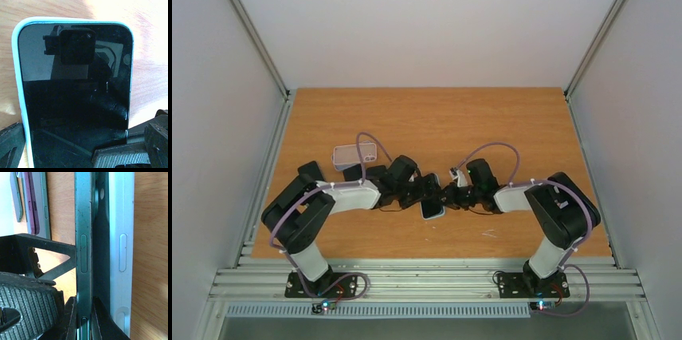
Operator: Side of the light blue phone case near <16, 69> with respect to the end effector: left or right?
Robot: left
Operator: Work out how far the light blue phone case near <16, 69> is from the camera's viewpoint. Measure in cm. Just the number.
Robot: 7.8
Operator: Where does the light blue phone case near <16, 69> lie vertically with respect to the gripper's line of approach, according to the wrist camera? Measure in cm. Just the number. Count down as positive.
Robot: -4.5
